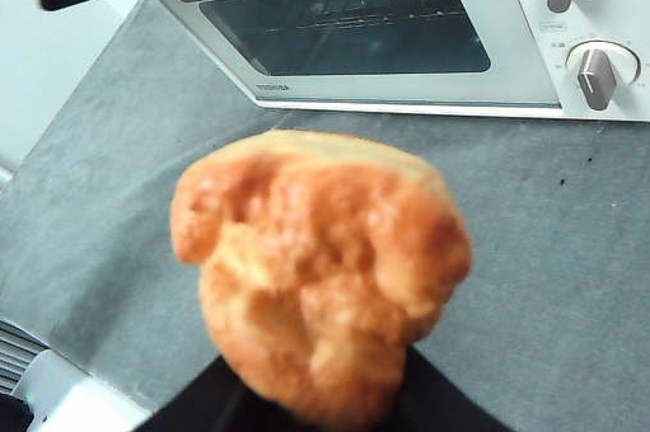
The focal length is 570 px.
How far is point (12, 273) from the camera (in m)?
0.712
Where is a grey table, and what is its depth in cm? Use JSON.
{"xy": [588, 276], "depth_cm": 33.8}
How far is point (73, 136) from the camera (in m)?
0.828
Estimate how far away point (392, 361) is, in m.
0.086
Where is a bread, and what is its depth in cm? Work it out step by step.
Location: (321, 271)
Edge pixels: (179, 182), (429, 329)
Size in pixels = √((429 − 179)² + (329 − 182)²) = 290 px
Real size ≈ 4.4 cm
Depth = focal length × real size ÷ size in pixels = 570 × 4.4 ÷ 290 = 8.6 cm
